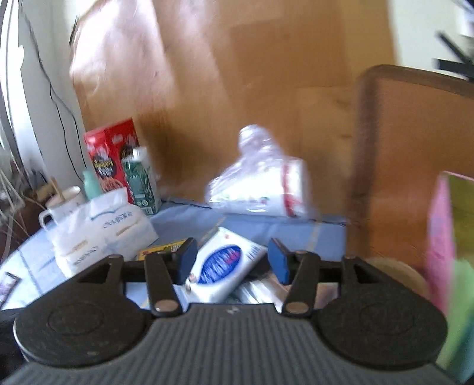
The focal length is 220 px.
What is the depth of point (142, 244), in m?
0.30
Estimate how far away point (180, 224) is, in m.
0.35
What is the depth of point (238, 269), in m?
0.22
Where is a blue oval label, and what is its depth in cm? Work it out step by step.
Location: (225, 263)
Edges: (195, 282), (241, 249)
Span in the image = sqrt((241 - 195)**2 + (282 - 249)**2) = 57 px
Actual span ~ 6.2 cm
Distance = focal length * actual span / span in the image = 220 * 6.2 / 57 = 23.9 cm
